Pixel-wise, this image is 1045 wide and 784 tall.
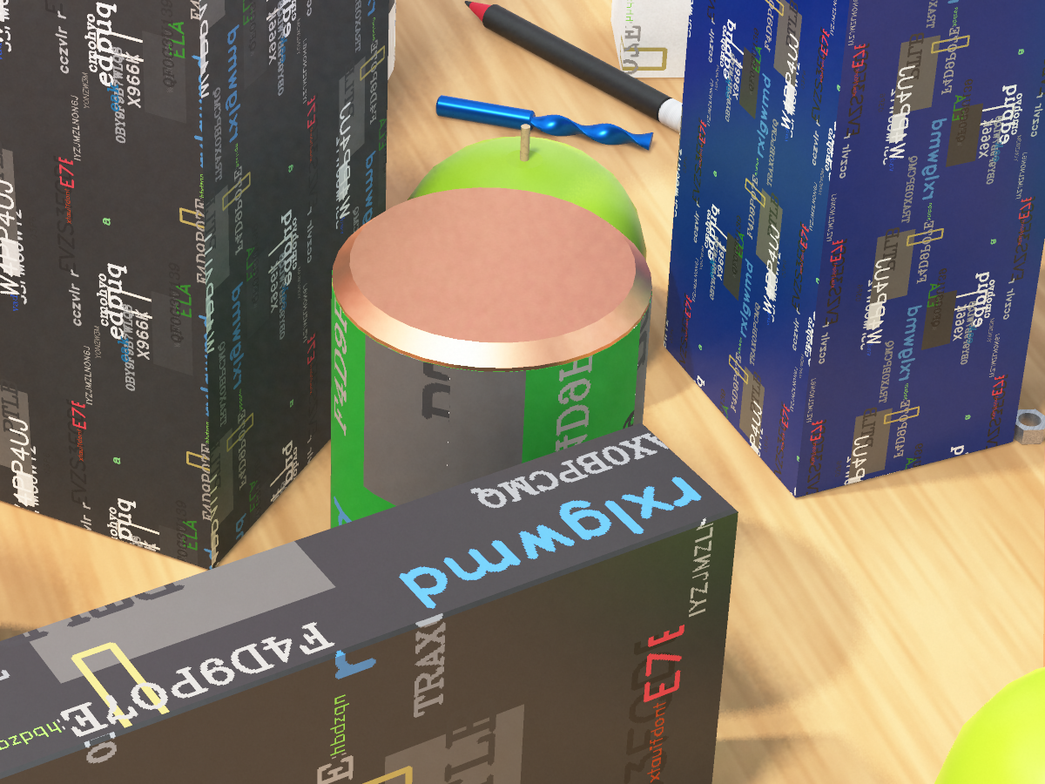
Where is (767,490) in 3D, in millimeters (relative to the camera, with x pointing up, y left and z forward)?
(-26, -65, 850)

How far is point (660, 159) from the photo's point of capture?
3.243 ft

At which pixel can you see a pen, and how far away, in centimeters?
(580,64), 102.2 centimeters

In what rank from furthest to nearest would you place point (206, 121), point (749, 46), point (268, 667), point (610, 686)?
1. point (749, 46)
2. point (206, 121)
3. point (610, 686)
4. point (268, 667)

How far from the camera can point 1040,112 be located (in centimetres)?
80.8

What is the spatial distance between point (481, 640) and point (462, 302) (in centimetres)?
9.3

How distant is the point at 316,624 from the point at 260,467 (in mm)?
180

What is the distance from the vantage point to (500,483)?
2.257 ft

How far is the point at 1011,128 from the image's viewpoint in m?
0.807

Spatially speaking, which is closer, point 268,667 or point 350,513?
point 268,667

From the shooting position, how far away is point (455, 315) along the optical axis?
715 millimetres

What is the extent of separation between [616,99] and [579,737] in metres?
0.365

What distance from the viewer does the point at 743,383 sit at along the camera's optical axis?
2.824ft

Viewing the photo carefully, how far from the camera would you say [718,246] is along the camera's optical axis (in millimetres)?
857

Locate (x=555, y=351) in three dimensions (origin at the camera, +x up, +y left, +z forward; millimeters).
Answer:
(9, -7, 709)

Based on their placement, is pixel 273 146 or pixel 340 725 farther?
pixel 273 146

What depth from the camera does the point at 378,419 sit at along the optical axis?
0.726m

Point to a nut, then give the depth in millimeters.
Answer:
(1029, 427), 870 millimeters

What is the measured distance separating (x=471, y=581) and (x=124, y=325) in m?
0.159
